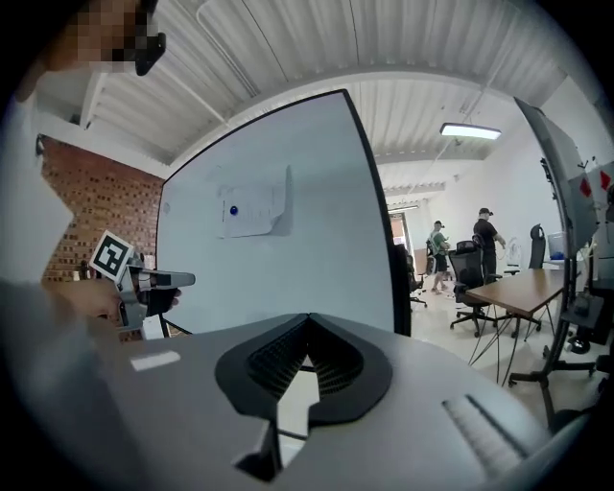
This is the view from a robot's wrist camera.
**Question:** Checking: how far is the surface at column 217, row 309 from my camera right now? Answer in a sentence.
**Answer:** The surface at column 217, row 309 sits about 44.1 cm away.

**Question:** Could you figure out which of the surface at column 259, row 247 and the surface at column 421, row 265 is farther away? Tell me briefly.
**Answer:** Farther: the surface at column 421, row 265

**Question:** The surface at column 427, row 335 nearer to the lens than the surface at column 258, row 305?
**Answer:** No

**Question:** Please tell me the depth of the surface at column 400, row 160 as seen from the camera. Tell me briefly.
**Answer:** 218.9 cm.

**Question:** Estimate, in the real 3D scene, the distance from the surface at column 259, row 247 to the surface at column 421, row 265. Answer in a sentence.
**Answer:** It comes to 441.5 cm.

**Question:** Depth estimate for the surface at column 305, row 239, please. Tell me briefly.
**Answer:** Around 35.6 cm.

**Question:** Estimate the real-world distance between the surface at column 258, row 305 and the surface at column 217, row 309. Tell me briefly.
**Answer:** Looks like 19.8 cm.

